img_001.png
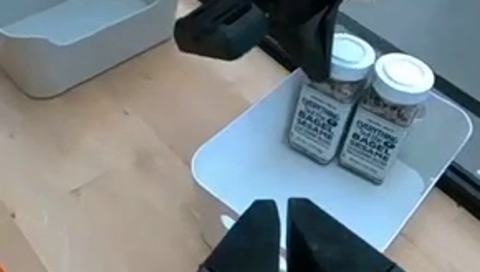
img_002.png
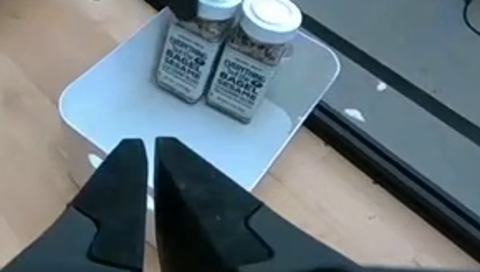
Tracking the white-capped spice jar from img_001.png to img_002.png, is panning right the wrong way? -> yes
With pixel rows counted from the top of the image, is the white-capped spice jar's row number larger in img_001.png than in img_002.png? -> yes
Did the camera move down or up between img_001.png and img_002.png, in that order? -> down
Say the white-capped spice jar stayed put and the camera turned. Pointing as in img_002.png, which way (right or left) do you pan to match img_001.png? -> left
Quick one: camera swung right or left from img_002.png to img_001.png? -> left
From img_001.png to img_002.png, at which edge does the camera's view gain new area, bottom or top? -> bottom
